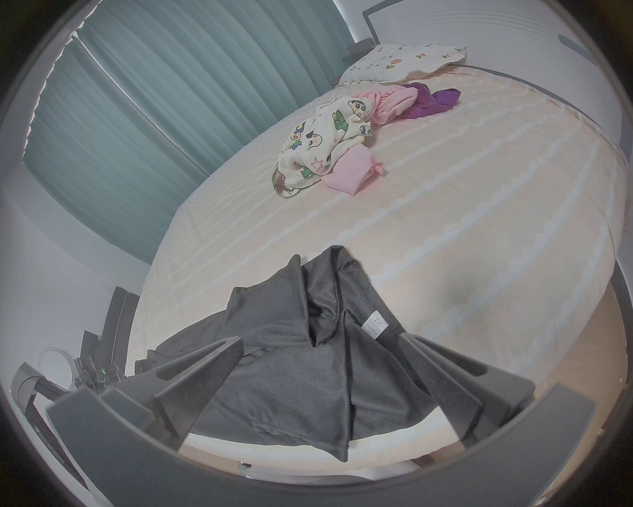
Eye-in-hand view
Prompt: Next: depth of the point at <225, 277> minus depth of the point at <346, 232>.
[a] 4.8 centimetres
[b] 14.7 centimetres
[c] 8.4 centimetres
Response: c

Prompt: Which one is farther, camera-wise: the point at <247, 183> or the point at <168, 180>?
[a] the point at <168, 180>
[b] the point at <247, 183>
Response: a

Prompt: At what distance from the camera does the point at <294, 285> appear?
[a] 12.4 centimetres
[b] 20.9 centimetres
Response: b

Prompt: Report the depth value at the point at <393, 370>.
[a] 7.5 centimetres
[b] 4.6 centimetres
[c] 12.1 centimetres
[d] 2.9 centimetres
Response: c

Prompt: Estimate the distance from the camera to the point at <348, 317>.
[a] 16.8 centimetres
[b] 29.1 centimetres
Response: a

Prompt: What distance separates the point at <225, 277> from the point at <294, 285>?
[a] 27.0 centimetres
[b] 19.3 centimetres
Response: b

